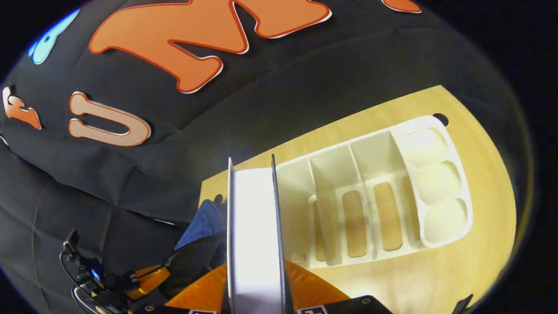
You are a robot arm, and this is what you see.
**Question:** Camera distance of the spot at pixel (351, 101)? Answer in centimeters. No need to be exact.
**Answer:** 48

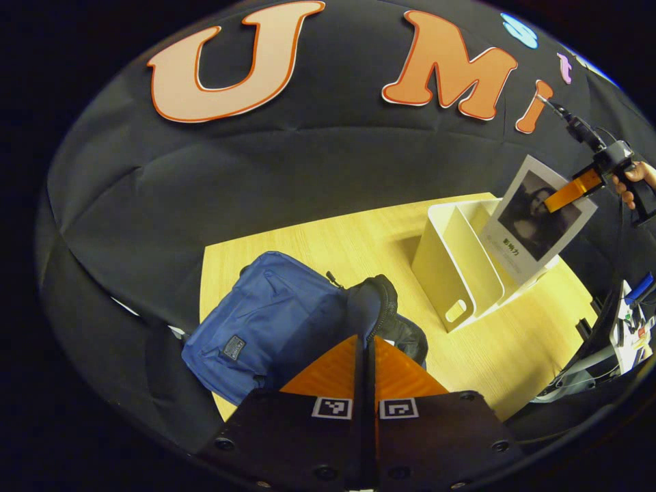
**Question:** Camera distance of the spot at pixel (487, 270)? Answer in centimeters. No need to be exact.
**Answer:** 35

